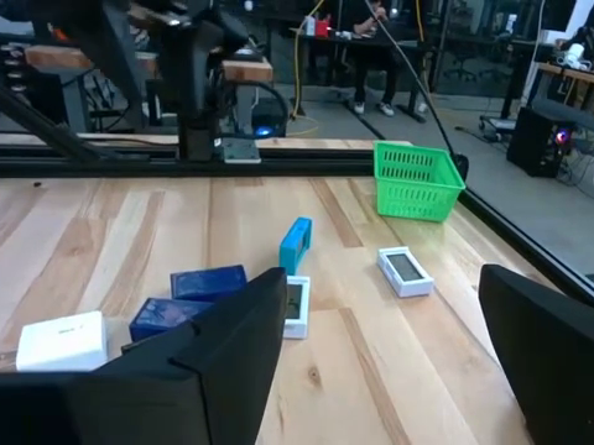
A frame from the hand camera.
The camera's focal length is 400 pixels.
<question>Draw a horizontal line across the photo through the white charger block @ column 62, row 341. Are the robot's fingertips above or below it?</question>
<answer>In the photo, the robot's fingertips are above the white charger block @ column 62, row 341.</answer>
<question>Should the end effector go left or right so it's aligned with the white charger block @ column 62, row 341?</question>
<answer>I'm going with left.</answer>
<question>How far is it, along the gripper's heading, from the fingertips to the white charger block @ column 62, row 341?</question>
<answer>The white charger block @ column 62, row 341 is 11.6 centimetres ahead.</answer>
